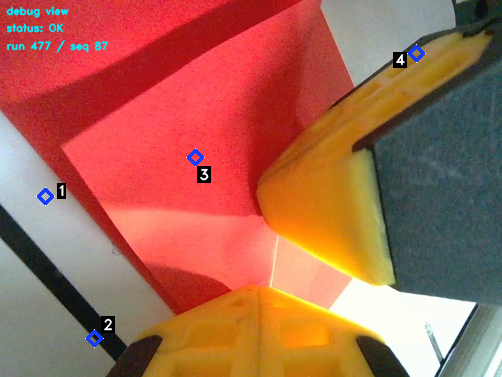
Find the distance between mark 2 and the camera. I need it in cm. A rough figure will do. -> About 7 centimetres
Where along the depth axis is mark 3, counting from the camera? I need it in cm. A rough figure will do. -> About 8 centimetres
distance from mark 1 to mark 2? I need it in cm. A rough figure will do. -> About 3 centimetres
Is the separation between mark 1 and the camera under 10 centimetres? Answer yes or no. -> Yes
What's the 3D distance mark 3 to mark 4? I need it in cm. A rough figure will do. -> About 7 centimetres
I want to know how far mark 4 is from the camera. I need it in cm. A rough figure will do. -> About 8 centimetres
